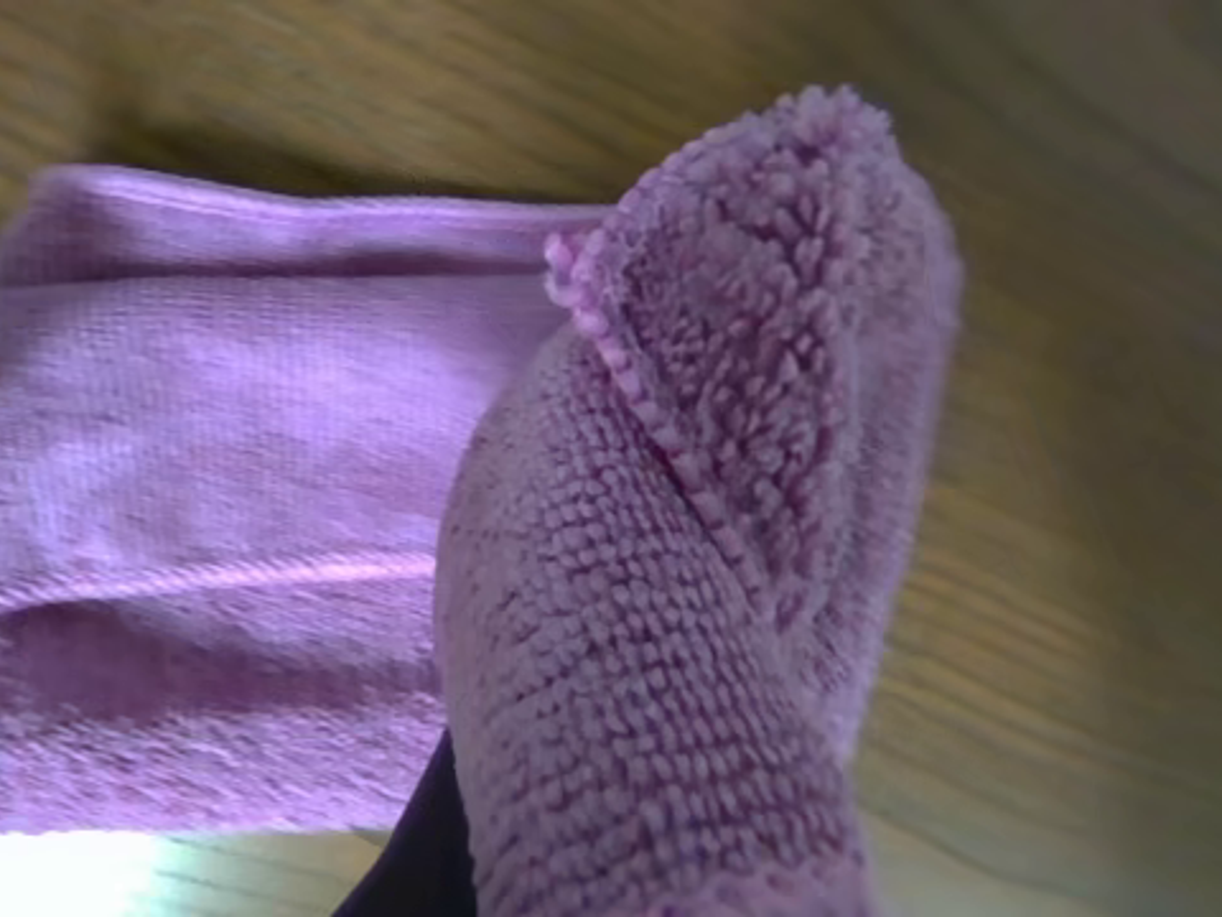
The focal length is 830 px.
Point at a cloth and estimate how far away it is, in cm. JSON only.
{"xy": [136, 561], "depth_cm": 15.2}
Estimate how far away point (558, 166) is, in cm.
15.7
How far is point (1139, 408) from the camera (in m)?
0.19
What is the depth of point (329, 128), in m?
0.15
